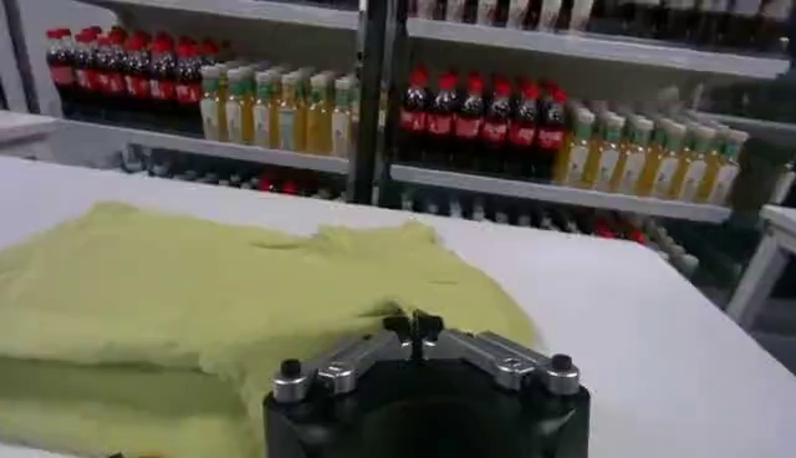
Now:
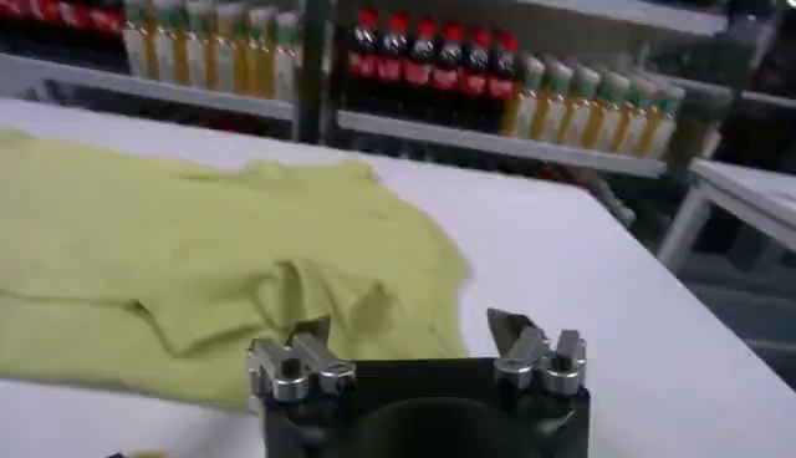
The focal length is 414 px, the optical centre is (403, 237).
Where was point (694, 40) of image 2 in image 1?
[753, 82]
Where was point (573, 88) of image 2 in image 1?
[626, 136]
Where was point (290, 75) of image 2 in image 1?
[346, 133]
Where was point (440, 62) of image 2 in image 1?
[490, 116]
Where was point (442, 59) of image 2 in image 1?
[491, 113]
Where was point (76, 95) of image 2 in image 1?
[155, 155]
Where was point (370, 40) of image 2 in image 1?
[421, 97]
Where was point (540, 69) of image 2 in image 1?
[590, 118]
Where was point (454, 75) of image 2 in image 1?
[504, 127]
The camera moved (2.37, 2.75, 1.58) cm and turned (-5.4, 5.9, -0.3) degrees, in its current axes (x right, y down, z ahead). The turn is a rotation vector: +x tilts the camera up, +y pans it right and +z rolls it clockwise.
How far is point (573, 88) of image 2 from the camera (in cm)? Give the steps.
In image 1: (626, 136)
Lens distortion: small
Without the rotation = (626, 136) rotated by (5.4, -5.9, 0.3) degrees = (579, 101)
Parallax in y = 101 - 88 = 13 px
Pixels from centre = 101 - 237 = -136 px
Depth = (focal length * move down - pixels from centre * move ahead) / parallax = (414 * 2.75 - (-136) * 1.58) / 13 = (1138.5 - (-214.88)) / 13 = 1353.38 / 13 = 104.1 cm
